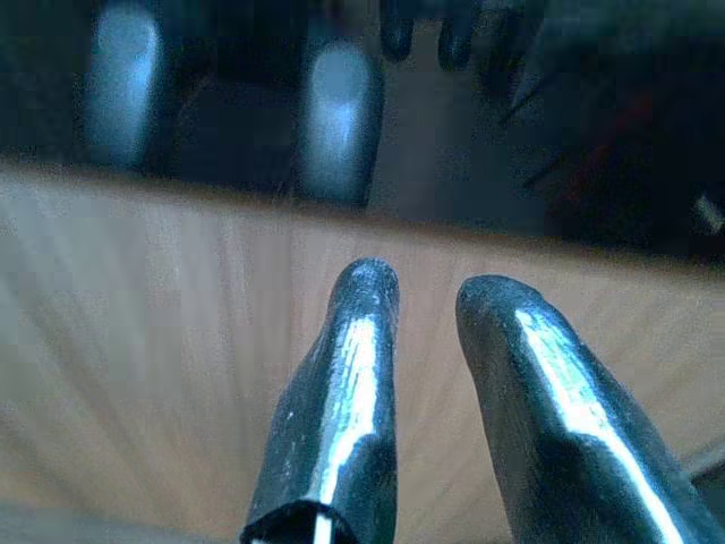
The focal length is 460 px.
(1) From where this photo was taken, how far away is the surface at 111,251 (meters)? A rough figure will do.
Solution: The surface at 111,251 sits about 0.25 metres away.
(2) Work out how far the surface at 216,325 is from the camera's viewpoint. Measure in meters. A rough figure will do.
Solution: 0.29 metres from the camera.
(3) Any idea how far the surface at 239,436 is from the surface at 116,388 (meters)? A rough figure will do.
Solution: About 0.12 metres apart.
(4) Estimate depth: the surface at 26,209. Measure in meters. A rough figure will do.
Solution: Maybe 0.23 metres.
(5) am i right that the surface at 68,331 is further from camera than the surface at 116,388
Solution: nope
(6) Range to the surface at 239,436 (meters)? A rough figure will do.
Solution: I'd say 0.43 metres.
